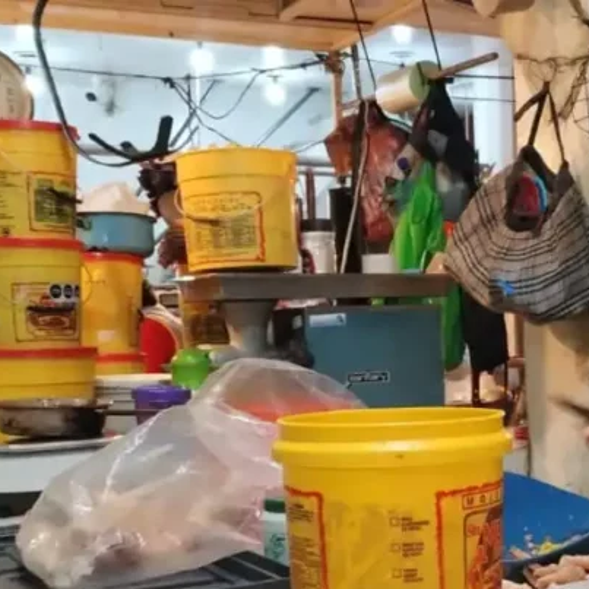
<question>How far does the yellow plastic bucket located at (390, 528) lie from the point of view of this shot? In m, please. Tell me briefly.</question>
<answer>1.70 m from the camera.</answer>
<question>How far does the hanging cloth bag located at (531, 238) lie from the point of view of this shot? In m, please. Tell me briefly.</question>
<answer>3.30 m from the camera.</answer>
<question>How far does the green plastic bag located at (421, 252) lie from the point of view of this shot? In m, please. Tell me briefly.</question>
<answer>3.91 m from the camera.</answer>
<question>How far does pixel (57, 556) lie from the point of view of this shot? In m, please. Tell me briefly.</question>
<answer>1.99 m from the camera.</answer>
<question>How far does pixel (576, 32) lie from the point of view of this shot? In m, please. Tell me briefly.</question>
<answer>3.37 m from the camera.</answer>
<question>How far does pixel (230, 459) lie from the point of view of this shot? In m, please. Tell me briefly.</question>
<answer>2.16 m from the camera.</answer>
<question>the camera and pixel (237, 164) more than 4.8 m apart?</question>
<answer>no</answer>
